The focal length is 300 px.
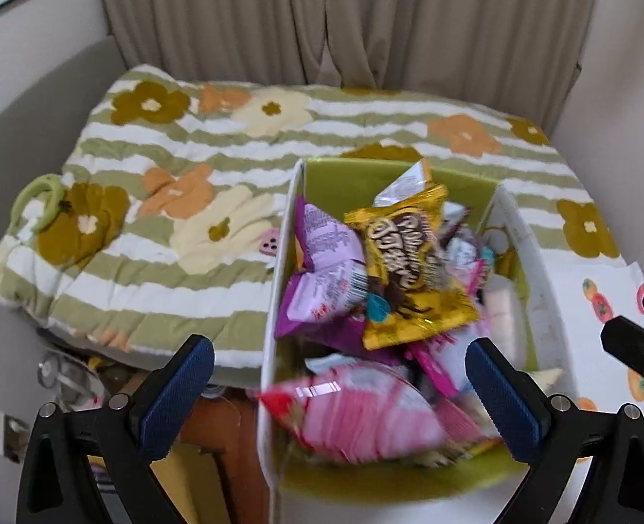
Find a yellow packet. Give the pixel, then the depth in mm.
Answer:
(409,268), 206 mm

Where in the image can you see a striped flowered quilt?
(195, 199)

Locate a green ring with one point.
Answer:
[42,197]

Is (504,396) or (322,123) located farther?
(322,123)

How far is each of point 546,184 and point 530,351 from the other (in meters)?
0.862

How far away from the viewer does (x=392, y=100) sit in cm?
100.7

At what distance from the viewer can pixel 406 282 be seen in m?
0.208

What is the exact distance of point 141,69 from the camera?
2.853 feet

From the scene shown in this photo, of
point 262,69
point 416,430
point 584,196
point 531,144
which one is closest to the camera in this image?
point 416,430

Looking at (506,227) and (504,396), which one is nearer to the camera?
(504,396)

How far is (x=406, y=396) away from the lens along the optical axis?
142 millimetres

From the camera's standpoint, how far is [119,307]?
52.5 centimetres

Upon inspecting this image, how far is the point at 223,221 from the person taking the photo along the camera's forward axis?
674 mm

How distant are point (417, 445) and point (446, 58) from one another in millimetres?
1387

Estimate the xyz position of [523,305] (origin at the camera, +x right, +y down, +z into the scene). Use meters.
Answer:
(0.211, 0.047, 0.263)

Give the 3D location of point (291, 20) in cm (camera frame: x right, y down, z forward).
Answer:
(-14.1, -96.6, 91.7)

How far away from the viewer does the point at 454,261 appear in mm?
261

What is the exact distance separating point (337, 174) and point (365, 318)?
0.171 m

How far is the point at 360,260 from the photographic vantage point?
0.734ft

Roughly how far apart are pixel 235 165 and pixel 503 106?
1.317 m
